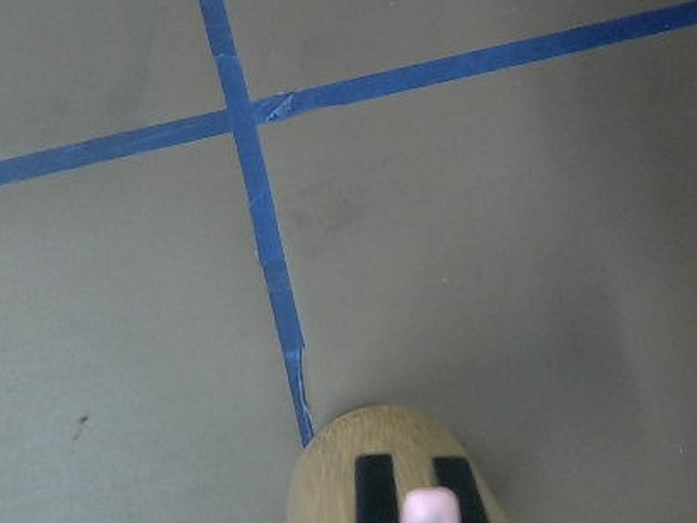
Could you tell me how far apart the point at [150, 2] and the point at [406, 169] really are?
A) 5.8 cm B) 12.7 cm C) 2.6 cm

B

80 cm — is the point at [370, 84] closer than that to the camera?
A) Yes B) No

A

Where along the depth axis is the point at [118, 164], counting from the camera?
A) 22.4 cm B) 71.8 cm C) 48.7 cm D) 33.0 cm

D

how far away is the point at [150, 2] from the camera in this shot
A) 32.5 cm B) 146.2 cm C) 15.3 cm D) 68.9 cm

A

Would you say the point at [329, 89] lies more than 50 cm from where the camera is?
A) No B) Yes

A

At what distance from the camera does the point at [495, 375] appear?
A) 65.7 cm B) 34.2 cm

B

Estimate the camera's range to the point at [406, 169].
A) 33.3 cm B) 63.0 cm

A

Give the depth of the point at [11, 382] relative to the camera.
A) 33.7 cm B) 17.0 cm

A

